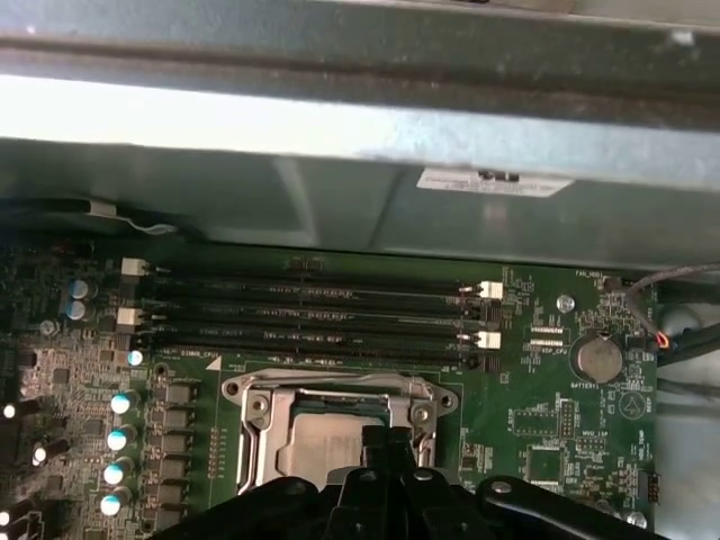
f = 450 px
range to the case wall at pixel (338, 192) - 11.0 cm
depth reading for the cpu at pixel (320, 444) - 18.5 cm
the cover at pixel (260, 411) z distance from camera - 18.6 cm
